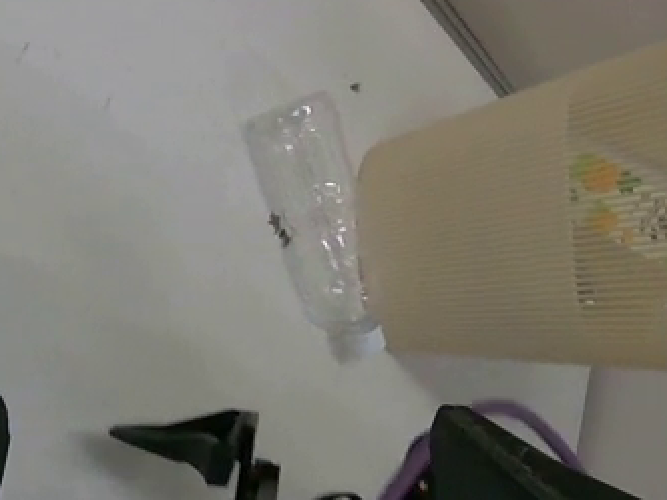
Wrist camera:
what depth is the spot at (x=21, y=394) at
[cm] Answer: 45.0 cm.
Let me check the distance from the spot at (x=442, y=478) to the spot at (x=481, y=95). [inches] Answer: 30.9 in.
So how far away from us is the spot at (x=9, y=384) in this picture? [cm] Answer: 44.5 cm.
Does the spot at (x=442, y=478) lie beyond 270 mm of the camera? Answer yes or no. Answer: No.
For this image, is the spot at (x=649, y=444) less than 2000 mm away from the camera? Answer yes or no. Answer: Yes.
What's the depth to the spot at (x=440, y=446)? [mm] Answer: 144 mm.
